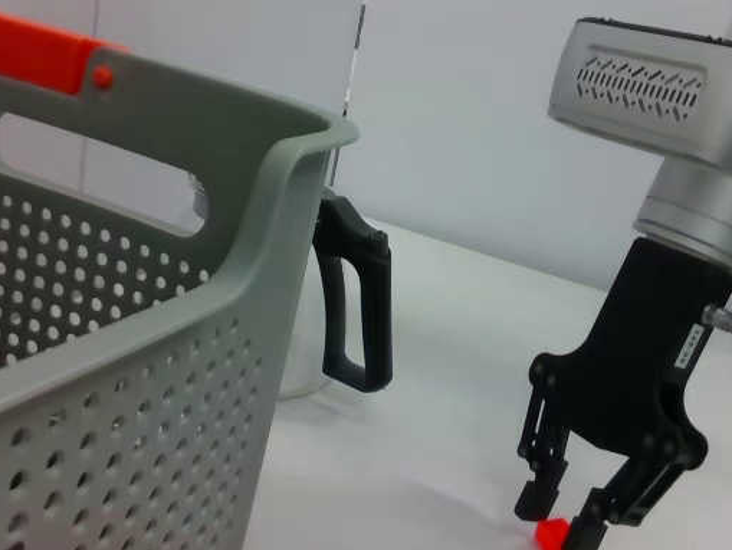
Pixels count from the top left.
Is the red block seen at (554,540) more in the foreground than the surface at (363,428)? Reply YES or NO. YES.
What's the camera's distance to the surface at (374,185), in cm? It's roughly 91.7 centimetres from the lens.
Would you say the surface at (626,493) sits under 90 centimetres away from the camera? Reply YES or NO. YES.
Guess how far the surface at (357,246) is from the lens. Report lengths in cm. I'd say 47.2 centimetres.
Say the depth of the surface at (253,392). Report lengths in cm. That's 28.5 centimetres.
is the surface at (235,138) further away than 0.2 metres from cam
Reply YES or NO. YES.
